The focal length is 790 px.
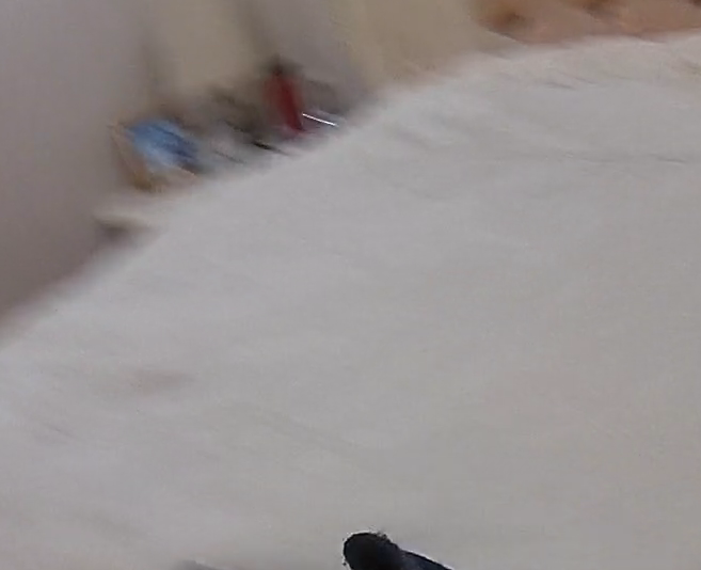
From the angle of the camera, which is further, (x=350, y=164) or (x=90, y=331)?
(x=350, y=164)

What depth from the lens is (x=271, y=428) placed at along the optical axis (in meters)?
0.545

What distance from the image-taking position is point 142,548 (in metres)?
0.467

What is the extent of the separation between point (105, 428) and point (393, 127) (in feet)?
1.843

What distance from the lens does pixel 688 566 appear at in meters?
0.330

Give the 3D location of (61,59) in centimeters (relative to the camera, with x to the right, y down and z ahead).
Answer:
(-60.9, -49.6, 156.6)

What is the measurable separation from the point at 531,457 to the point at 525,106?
55.3 centimetres

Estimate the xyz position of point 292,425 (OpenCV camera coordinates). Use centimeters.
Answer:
(-4.0, 9.6, 54.1)

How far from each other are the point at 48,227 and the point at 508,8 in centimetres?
99.4

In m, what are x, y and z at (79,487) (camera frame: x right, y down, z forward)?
(-0.203, 0.143, 0.550)

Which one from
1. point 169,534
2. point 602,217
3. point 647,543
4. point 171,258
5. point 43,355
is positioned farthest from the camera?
point 171,258

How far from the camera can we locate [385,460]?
1.558 feet

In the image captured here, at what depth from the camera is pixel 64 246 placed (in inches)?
62.98

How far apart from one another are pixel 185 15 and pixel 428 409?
1.337m

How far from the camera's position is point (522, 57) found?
0.959 m

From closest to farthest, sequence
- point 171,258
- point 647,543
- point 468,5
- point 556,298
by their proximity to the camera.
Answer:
point 647,543
point 556,298
point 171,258
point 468,5

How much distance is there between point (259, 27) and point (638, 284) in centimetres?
128.5

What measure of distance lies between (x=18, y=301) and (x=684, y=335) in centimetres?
136.9

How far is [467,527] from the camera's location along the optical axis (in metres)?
0.402

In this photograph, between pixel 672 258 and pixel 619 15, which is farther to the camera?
pixel 619 15

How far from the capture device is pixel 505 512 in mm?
405

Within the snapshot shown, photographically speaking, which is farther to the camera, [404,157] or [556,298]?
[404,157]

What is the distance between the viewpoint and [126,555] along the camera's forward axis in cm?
46.4
